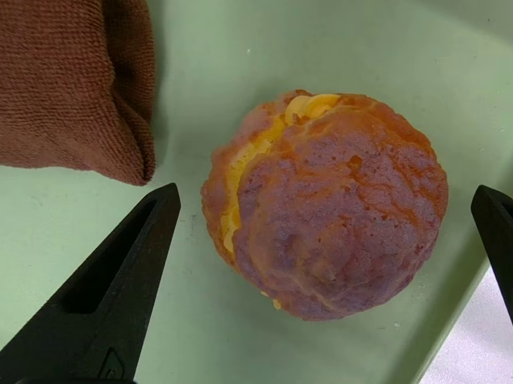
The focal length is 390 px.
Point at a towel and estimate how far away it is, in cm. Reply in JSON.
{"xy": [31, 68], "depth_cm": 10.1}
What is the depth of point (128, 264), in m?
0.084
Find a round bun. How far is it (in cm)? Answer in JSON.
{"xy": [326, 187], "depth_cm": 9.6}
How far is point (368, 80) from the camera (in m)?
0.147
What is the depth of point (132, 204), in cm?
16.5
